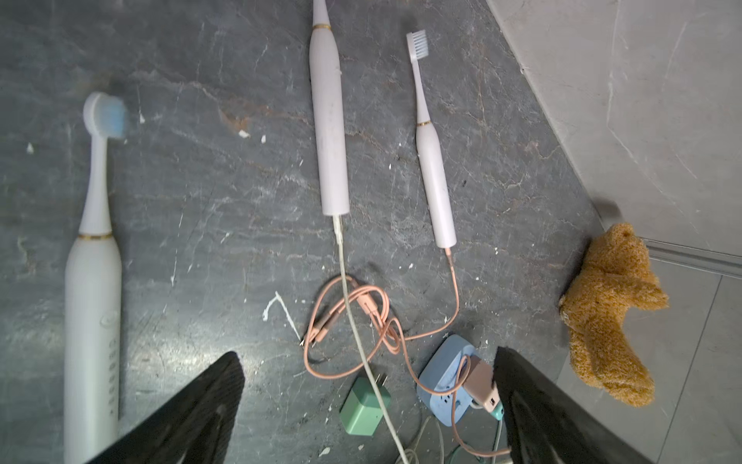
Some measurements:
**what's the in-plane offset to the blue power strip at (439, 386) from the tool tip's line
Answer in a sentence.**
The alignment correction needed for the blue power strip at (439, 386) in the end effector's frame is 90 mm right and 239 mm down.

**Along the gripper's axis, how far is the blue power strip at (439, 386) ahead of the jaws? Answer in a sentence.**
Depth-wise, along the approach, the blue power strip at (439, 386) lies in front of the fingers by 146 mm.

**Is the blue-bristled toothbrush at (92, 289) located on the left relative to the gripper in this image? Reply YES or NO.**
YES.

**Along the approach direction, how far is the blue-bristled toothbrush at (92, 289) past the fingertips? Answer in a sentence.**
The forward distance from the fingertips along the approach axis to the blue-bristled toothbrush at (92, 289) is 57 mm.

